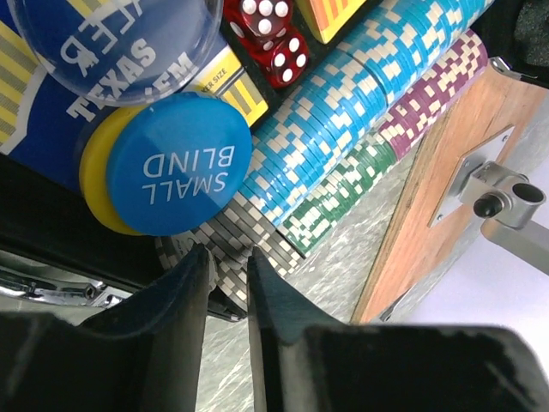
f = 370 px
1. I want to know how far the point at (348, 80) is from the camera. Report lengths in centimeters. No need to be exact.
14 cm.
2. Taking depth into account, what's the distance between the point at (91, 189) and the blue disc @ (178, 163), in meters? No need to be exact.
0.03 m.
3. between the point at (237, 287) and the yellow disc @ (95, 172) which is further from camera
The point at (237, 287).
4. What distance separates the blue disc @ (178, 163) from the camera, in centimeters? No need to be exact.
11 cm.
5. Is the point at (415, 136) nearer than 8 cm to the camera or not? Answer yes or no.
No.
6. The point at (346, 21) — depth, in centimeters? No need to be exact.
15 cm.
